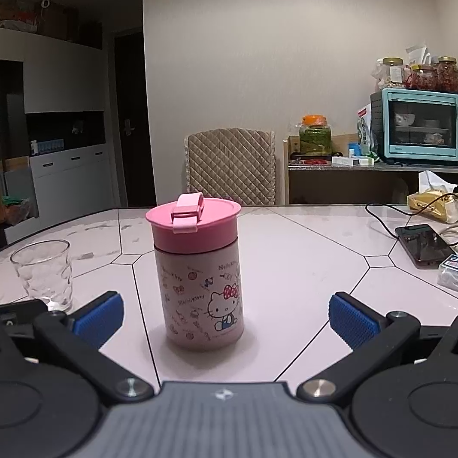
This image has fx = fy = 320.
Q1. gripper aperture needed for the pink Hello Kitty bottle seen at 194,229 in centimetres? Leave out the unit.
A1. 7.5

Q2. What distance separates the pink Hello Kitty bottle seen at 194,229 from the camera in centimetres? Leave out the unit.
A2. 25.3

